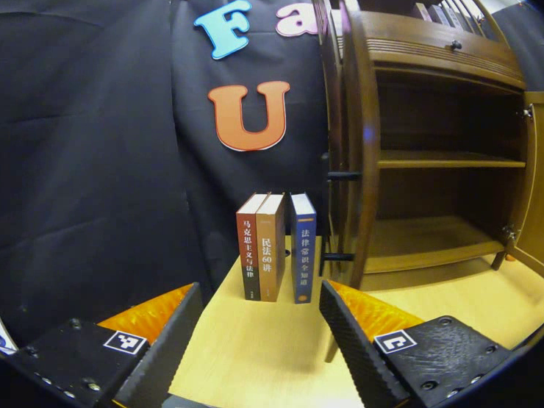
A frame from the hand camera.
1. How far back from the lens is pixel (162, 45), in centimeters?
64.3 centimeters
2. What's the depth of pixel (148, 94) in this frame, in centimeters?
65.7 centimeters
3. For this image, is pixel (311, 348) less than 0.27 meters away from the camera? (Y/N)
N
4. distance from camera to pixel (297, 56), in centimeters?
71.8 centimeters
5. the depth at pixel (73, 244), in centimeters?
47.3 centimeters
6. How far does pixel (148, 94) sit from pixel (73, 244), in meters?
0.610 meters
